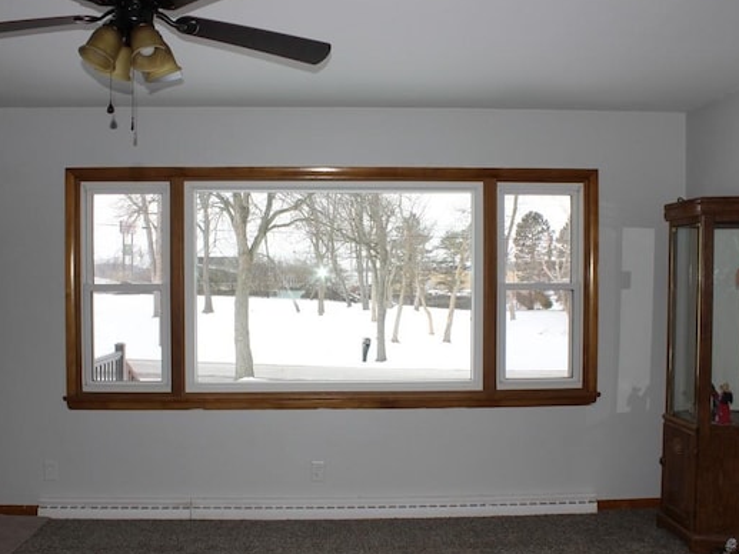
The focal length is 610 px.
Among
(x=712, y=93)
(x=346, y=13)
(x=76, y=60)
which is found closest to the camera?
(x=346, y=13)

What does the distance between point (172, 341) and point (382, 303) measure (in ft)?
4.47

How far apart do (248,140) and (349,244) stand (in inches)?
36.2

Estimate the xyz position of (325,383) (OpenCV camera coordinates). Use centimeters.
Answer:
(-29, 68, 394)

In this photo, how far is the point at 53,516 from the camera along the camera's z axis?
378 centimetres

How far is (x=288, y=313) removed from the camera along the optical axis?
3.98 metres

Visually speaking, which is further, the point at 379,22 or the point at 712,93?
the point at 712,93

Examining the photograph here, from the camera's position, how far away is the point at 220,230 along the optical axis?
13.0 feet

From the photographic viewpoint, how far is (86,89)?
343cm

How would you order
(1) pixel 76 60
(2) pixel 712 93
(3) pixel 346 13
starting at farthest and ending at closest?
(2) pixel 712 93 → (1) pixel 76 60 → (3) pixel 346 13

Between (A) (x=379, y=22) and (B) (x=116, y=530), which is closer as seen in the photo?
(A) (x=379, y=22)

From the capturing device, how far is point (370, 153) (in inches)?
154

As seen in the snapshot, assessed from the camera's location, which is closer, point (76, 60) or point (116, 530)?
point (76, 60)

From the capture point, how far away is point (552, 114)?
3.97 metres

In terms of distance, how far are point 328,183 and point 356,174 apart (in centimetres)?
19

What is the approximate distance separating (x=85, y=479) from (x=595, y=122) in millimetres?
3969

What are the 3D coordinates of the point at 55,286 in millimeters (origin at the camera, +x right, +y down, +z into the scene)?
(-1972, 58, 3814)

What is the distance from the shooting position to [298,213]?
3.98 m

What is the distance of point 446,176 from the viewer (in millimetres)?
3912

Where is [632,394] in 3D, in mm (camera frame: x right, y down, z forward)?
(1703, 765, 4010)

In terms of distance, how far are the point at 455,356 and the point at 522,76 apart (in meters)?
1.78

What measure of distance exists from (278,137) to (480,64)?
139 centimetres

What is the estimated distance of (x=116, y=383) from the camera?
3.88m
